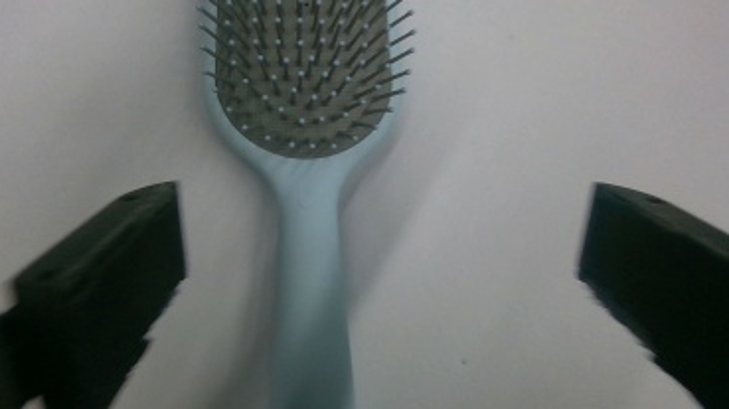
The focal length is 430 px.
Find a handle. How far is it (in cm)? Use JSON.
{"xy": [313, 364], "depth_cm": 13.2}
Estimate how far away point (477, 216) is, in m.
0.17
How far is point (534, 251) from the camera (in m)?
0.17
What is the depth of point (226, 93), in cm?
14.0
